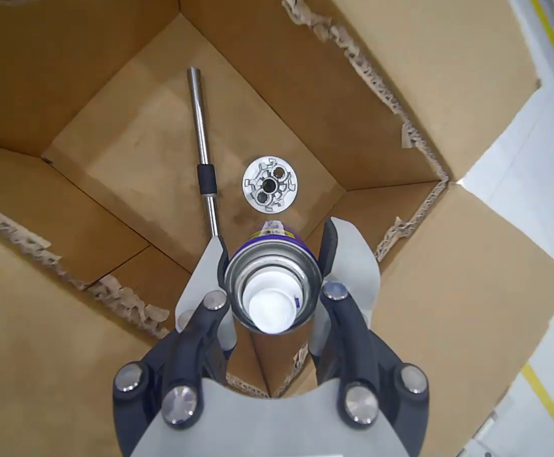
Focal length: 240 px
**Question:** The spot at <482, 104> is how far from the camera? A rough figure will do.
**Answer:** 185 mm

**Question:** How far does the camera sit from the box located at <133, 127>? A rough figure will do.
**Answer:** 263 mm

**Question:** Who is nearer to the camera, the spray can located at <272, 283> or the spot at <310, 27>?
**Answer:** the spray can located at <272, 283>

**Question:** Roughly how far is the spot at <127, 216> from the spot at <36, 138> in the actual scene? A rough figure will do.
**Answer:** 109 mm

**Question:** Looking at this photo, would you say the spot at <36, 138> is nearer to the camera than the spot at <339, 427>? (Y/N)
**Answer:** N

